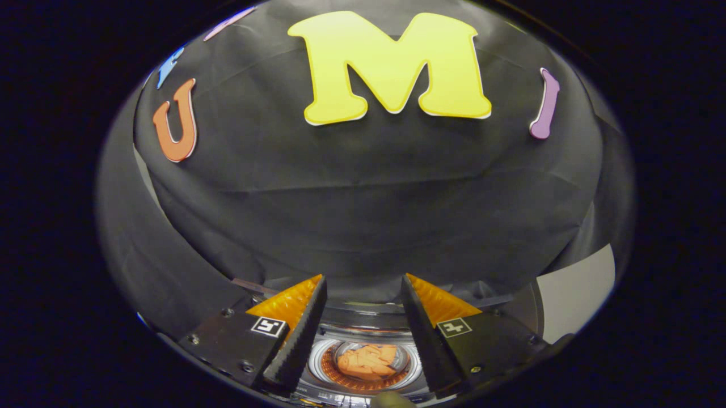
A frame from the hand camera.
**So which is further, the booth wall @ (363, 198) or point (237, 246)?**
point (237, 246)

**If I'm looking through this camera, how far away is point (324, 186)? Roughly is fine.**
about 43 centimeters

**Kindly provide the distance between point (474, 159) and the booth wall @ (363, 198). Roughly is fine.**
about 30 centimeters

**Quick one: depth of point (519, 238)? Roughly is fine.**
about 54 centimeters

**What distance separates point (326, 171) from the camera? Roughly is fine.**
about 41 centimeters

